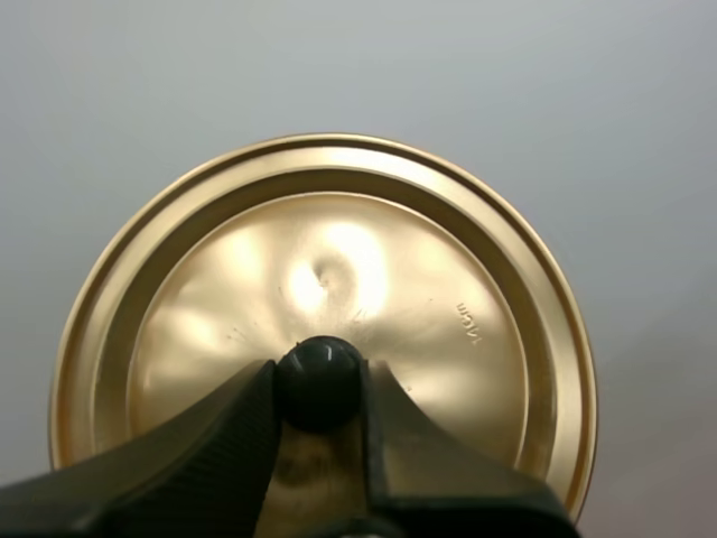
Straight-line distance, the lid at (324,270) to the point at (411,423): 8 centimetres.
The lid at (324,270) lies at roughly 15 centimetres from the camera.
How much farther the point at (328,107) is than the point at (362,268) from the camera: 17 centimetres.
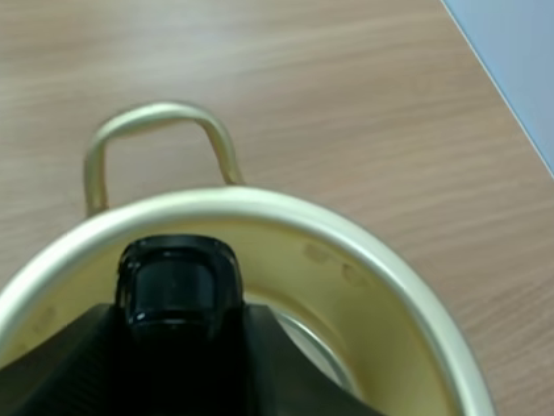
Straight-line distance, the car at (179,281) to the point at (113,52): 23 centimetres.
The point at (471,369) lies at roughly 17 centimetres from the camera.
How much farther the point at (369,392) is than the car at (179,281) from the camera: 10 centimetres.
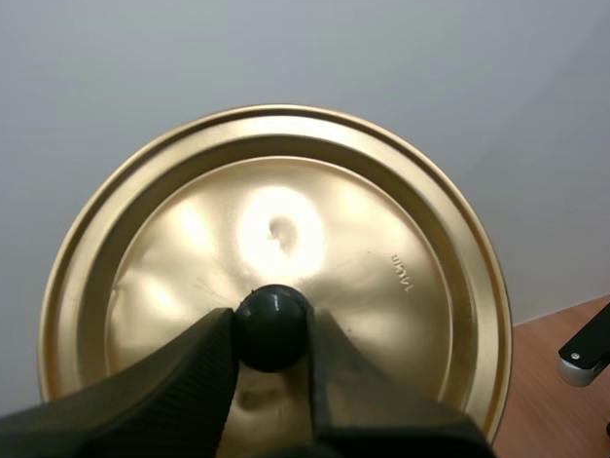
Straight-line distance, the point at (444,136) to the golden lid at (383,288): 32 centimetres.
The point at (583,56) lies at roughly 40 centimetres from the camera.
